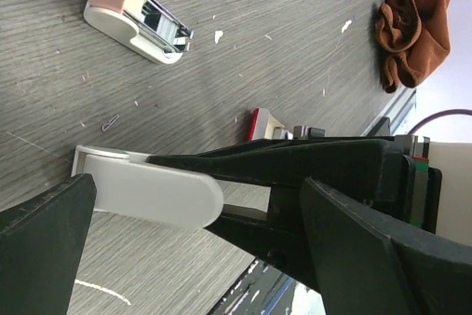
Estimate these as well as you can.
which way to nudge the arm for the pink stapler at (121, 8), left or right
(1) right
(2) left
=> 2
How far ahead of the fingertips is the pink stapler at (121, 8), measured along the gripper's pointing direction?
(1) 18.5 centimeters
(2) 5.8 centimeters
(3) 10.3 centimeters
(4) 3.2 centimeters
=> 2
